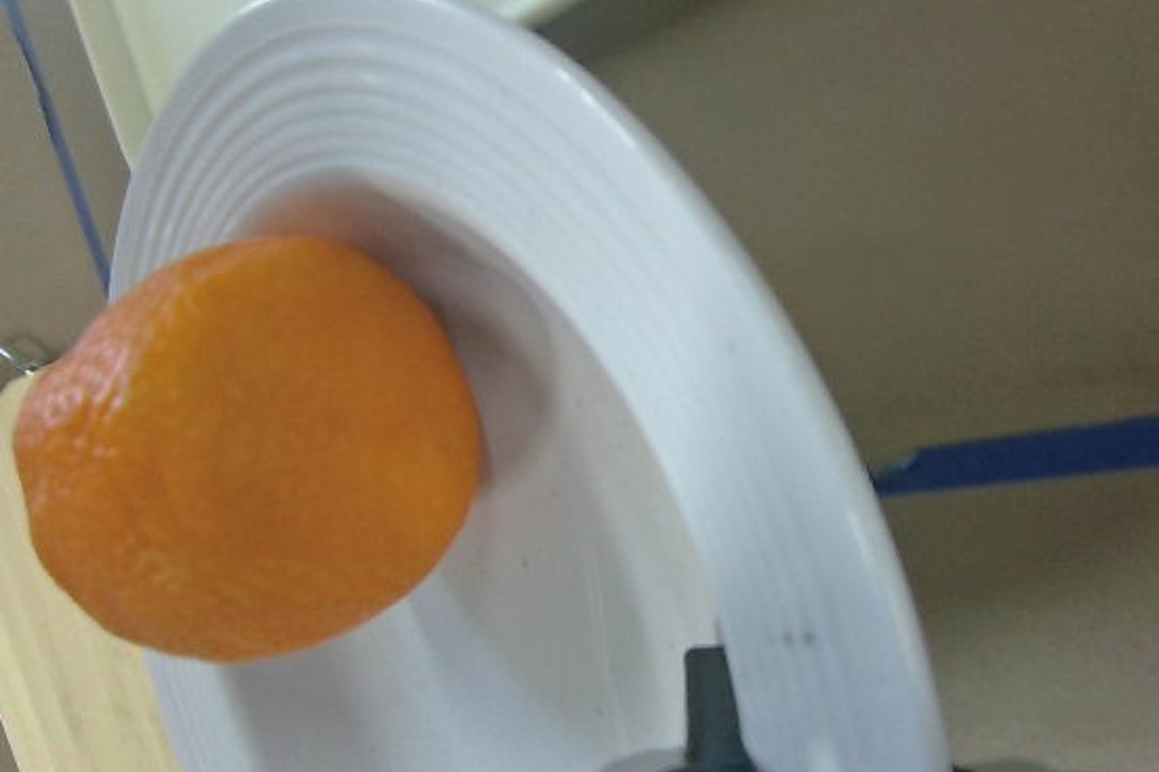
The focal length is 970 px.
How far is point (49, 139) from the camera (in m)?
0.38
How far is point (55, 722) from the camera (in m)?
0.49
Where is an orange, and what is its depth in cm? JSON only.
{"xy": [249, 451], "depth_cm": 16.3}
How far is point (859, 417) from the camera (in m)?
0.21
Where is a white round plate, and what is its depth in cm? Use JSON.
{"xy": [604, 442], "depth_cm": 17.8}
